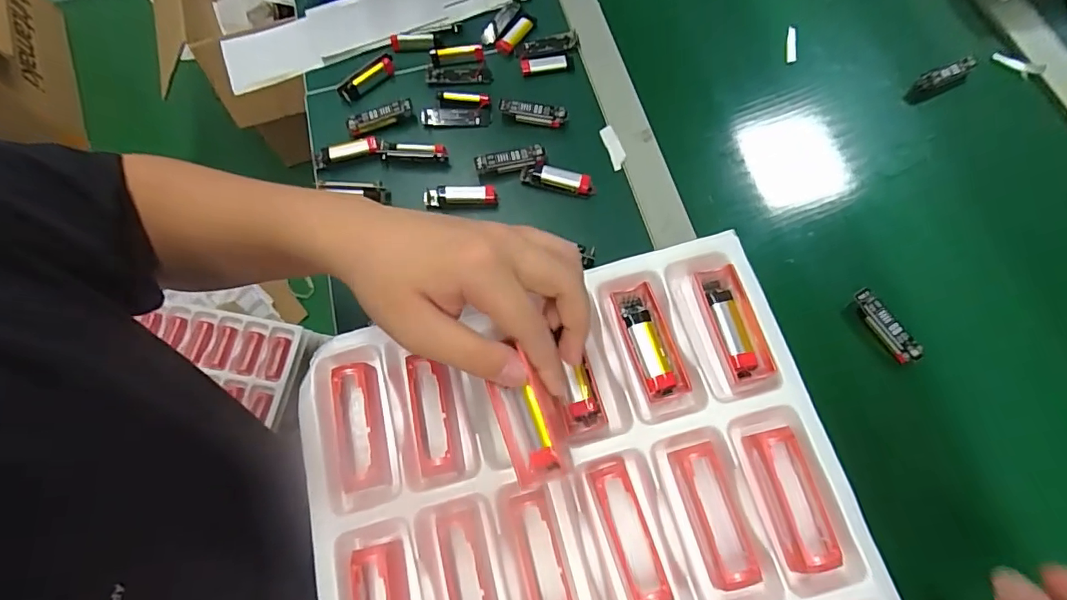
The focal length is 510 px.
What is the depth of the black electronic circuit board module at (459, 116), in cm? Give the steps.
Opposite edges: (419, 117), (490, 117)
True size ~ 7.1 cm
Apparent size = 490 - 419 = 71 px
Depth = focal length * true size / apparent size = 510 * 7.1 / 71 = 51.0 cm
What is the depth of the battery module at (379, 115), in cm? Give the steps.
Opposite edges: (347, 129), (412, 107)
True size ~ 6.9 cm
Apparent size = sqrt((412 - 347)**2 + (129 - 107)**2) = 69 px
Depth = focal length * true size / apparent size = 510 * 6.9 / 69 = 51.0 cm
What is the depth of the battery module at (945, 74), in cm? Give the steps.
Opposite edges: (913, 87), (977, 63)
True size ~ 7.0 cm
Apparent size = sqrt((977 - 913)**2 + (87 - 63)**2) = 68 px
Depth = focal length * true size / apparent size = 510 * 7.0 / 68 = 52.5 cm
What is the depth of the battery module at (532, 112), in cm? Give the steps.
Opposite edges: (498, 108), (567, 119)
True size ~ 7.1 cm
Apparent size = sqrt((567 - 498)**2 + (119 - 108)**2) = 70 px
Depth = focal length * true size / apparent size = 510 * 7.1 / 70 = 51.7 cm
